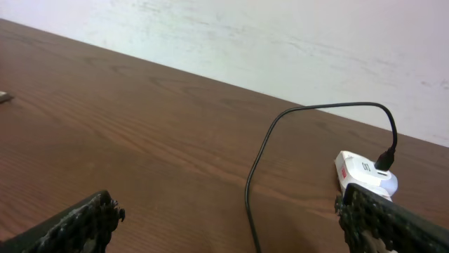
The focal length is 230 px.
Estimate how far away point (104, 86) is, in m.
0.503
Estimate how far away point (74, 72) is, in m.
0.531
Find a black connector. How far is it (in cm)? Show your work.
Pixel: (386, 160)
Endpoints: (379, 169), (392, 149)
Span in pixels = √((392 - 379)² + (169 - 149)²) = 24 px
True span ≈ 3.4 cm
Distance from the camera = focal length · true span / span in pixels = 230 · 3.4 / 24 = 32.6 cm
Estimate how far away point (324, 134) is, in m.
0.478
